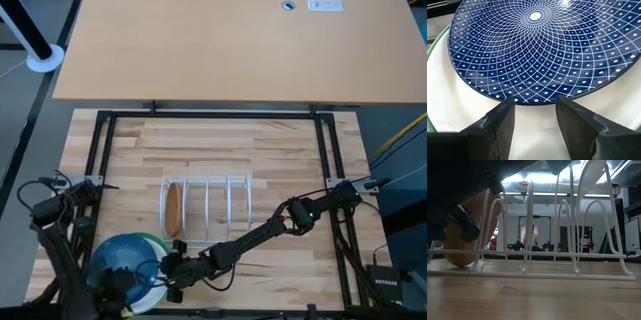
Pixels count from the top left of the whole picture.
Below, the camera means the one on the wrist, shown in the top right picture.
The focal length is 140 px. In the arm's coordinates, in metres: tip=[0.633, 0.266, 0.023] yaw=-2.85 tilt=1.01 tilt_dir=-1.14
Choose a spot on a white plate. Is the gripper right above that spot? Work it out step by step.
White plate: pixel (467, 106)
Going straight down, the gripper lands at: (538, 116)
Offset right in the picture: about -0.071 m
Offset up in the picture: about 0.015 m
Picture right, in the arm's axes = (cos(yaw), sin(yaw)) = (cos(-2.85), sin(-2.85)) = (-0.958, -0.287)
Picture up, in the arm's axes = (-sin(yaw), cos(yaw)) = (0.287, -0.958)
Move = offset right * picture right + offset up * picture up = -0.071 * (-0.958, -0.287) + 0.015 * (0.287, -0.958) = (0.072, 0.006) m
Goal = tip + move = (0.633, 0.266) + (0.072, 0.006) = (0.705, 0.272) m
Length of the move = sqrt(0.072^2 + 0.006^2) = 0.072 m
Lined up (within 0.02 m)? 0.072 >= 0.02, so no
